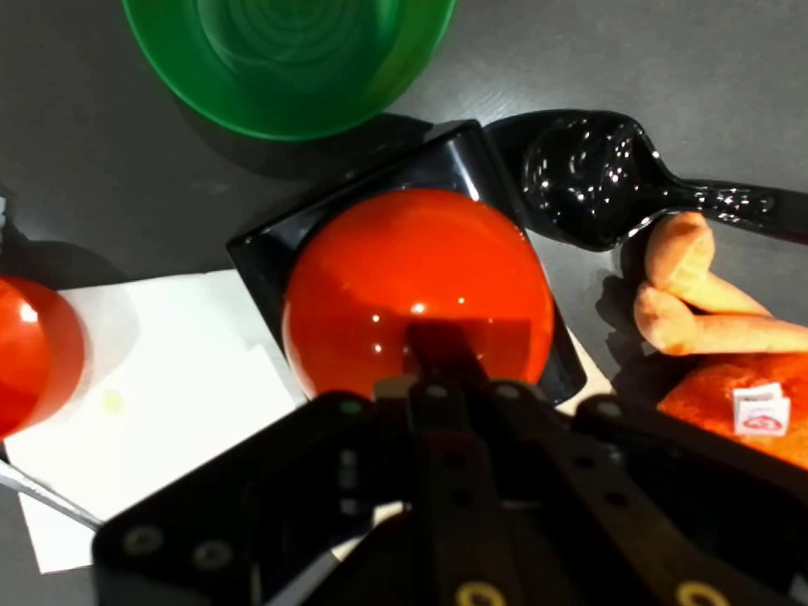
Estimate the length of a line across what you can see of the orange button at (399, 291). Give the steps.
True span ≈ 8.2 cm
Edge pixels: (284, 301), (546, 280)
Span in the image = sqrt((546 - 284)^2 + (301 - 280)^2) = 263 px
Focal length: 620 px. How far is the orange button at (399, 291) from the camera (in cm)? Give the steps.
Depth = focal length * true span / span in the image = 620 * 8.2 / 263 = 19.3 cm
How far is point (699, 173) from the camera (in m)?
0.278
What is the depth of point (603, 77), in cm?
26.8
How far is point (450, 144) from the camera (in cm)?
20.0
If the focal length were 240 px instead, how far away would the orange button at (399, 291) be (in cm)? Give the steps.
Depth = focal length * true span / span in the image = 240 * 8.2 / 263 = 7.5 cm
